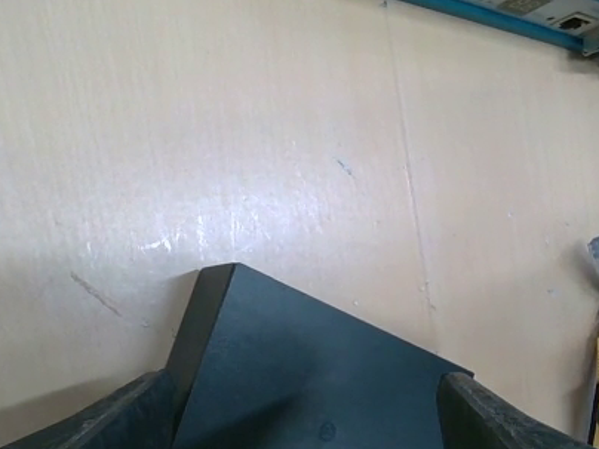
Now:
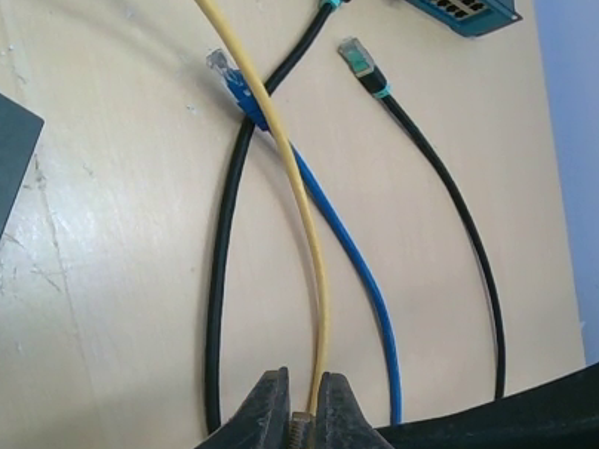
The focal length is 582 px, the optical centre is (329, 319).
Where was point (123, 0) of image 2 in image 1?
[507, 202]
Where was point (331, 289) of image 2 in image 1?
out of view
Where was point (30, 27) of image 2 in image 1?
[441, 256]
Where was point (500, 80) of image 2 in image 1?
out of view
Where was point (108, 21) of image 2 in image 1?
[495, 227]
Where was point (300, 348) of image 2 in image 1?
out of view
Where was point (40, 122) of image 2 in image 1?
[472, 377]
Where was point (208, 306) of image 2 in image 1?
out of view
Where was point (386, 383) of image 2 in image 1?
out of view
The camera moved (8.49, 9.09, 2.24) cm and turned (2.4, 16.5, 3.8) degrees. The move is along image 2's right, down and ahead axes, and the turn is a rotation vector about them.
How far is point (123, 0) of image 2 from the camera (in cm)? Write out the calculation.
Same point in image 1: (507, 202)
Lens distortion: small
With the camera's turn undone = (507, 202) rotated by (-2.4, -16.5, -3.8) degrees = (327, 226)
Parallax in y = 226 - 0 = 226 px
Pixels from centre = 226 - 319 = -93 px
Depth = (focal length · move down - pixels from centre · move ahead) / parallax = (582 · 9.09 - (-93) · 2.24) / 226 = (5290.38 - (-208.32)) / 226 = 5498.7 / 226 = 24.3 cm
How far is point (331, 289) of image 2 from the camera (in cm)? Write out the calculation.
Same point in image 1: out of view, so can't triangulate
Depth by eye ≈ 33.2 cm
